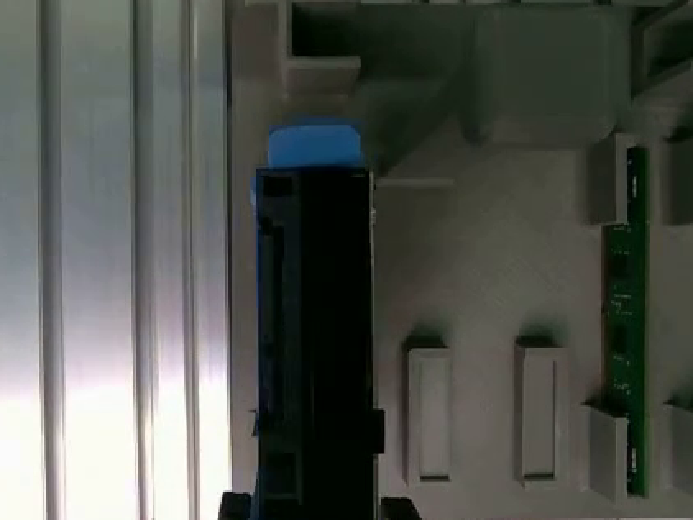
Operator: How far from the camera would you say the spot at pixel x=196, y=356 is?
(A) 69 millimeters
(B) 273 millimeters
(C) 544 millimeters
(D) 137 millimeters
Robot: B
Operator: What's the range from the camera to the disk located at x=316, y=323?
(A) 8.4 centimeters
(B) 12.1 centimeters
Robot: B
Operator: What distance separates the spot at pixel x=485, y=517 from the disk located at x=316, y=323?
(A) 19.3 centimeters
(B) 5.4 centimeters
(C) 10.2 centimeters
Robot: A
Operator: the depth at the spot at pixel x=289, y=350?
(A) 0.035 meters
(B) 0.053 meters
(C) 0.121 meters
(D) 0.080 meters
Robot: C
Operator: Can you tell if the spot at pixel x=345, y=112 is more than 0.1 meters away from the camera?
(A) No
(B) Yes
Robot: B
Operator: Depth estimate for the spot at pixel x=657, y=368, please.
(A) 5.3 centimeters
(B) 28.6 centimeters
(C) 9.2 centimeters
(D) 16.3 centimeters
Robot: B
